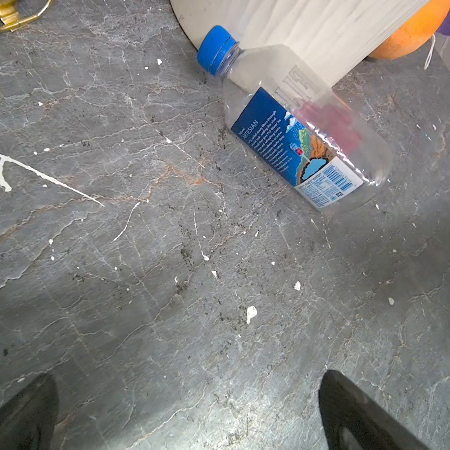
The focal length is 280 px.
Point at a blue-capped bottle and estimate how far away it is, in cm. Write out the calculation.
Pixel: (285, 112)
Edges: (206, 36), (372, 197)
Size in pixels = √((372 − 206)² + (197 − 36)²) = 231 px
True size ≈ 17.8 cm
Depth = focal length × true size ÷ size in pixels = 280 × 17.8 ÷ 231 = 21.6 cm
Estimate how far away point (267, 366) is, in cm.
19.5
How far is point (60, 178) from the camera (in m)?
0.182
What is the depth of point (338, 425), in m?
0.080
